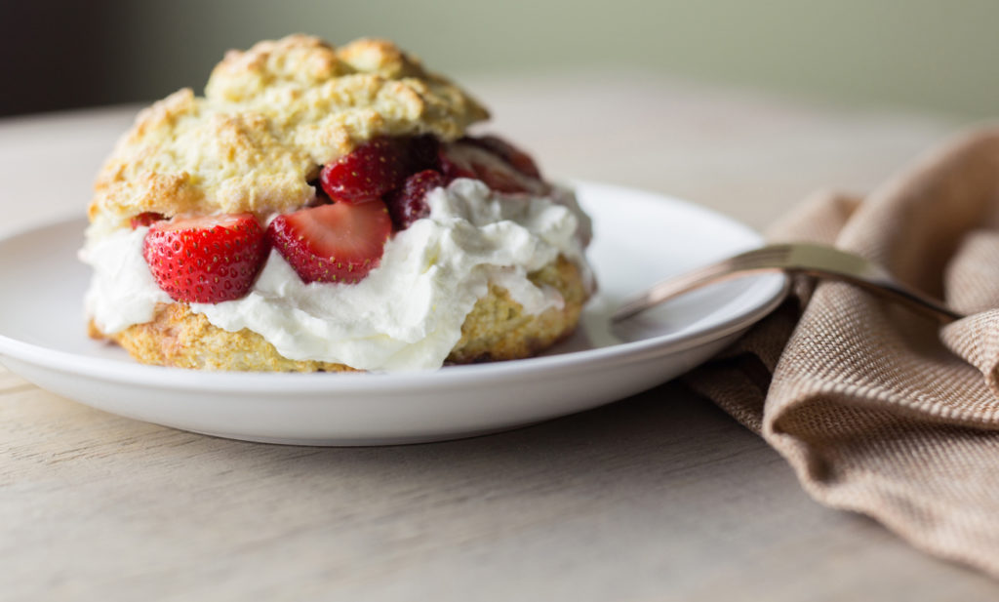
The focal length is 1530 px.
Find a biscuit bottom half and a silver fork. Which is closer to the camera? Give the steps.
Biscuit bottom half: pixel (253, 352), depth ≈ 27.9 cm
Silver fork: pixel (793, 263), depth ≈ 31.9 cm
Compare the depths: 27.9 < 31.9
Closer: biscuit bottom half
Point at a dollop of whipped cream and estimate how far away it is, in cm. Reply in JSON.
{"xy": [387, 295], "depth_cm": 28.0}
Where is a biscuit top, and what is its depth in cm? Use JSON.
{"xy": [272, 128], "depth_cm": 29.7}
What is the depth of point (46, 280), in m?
0.333
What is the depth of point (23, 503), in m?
0.256
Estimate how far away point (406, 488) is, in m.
0.259
